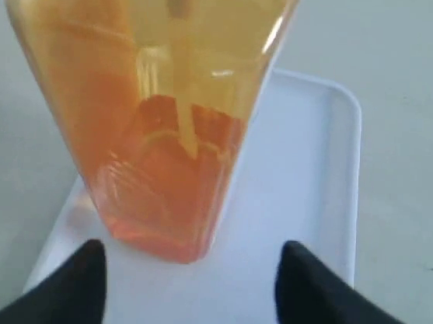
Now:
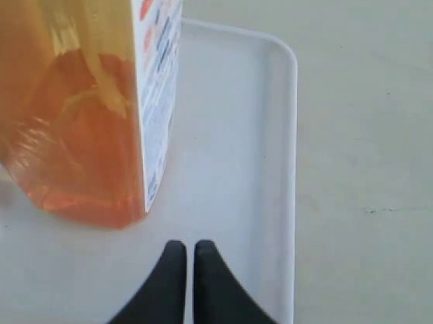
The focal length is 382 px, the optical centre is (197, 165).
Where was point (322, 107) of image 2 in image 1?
[384, 158]
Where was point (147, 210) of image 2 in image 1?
[211, 248]
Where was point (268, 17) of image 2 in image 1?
[332, 64]
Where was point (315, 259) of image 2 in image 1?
hidden
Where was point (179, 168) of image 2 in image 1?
[241, 208]
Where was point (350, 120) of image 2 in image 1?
[412, 173]
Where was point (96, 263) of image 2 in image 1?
[160, 294]
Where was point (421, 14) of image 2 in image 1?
out of view
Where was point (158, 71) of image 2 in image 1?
[251, 133]
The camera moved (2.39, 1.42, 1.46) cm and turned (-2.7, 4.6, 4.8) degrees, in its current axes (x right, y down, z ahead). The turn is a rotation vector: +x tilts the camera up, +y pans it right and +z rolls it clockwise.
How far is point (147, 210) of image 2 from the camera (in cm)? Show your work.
In image 1: (211, 248)
Lens distortion: small
With the camera's turn undone = (211, 248) rotated by (2.7, -4.6, -4.8) degrees = (186, 229)
Parallax in x = 186 - 147 = 39 px
Pixels from centre = 186 - 197 = -11 px
Depth = (focal length · move right - pixels from centre · move ahead) / parallax = (382 · 2.39 - (-11) · 1.46) / 39 = (912.98 - (-16.06)) / 39 = 929.04 / 39 = 23.8 cm
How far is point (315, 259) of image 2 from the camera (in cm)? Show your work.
In image 1: hidden, so can't triangulate
Estimated depth ≈ 24.4 cm
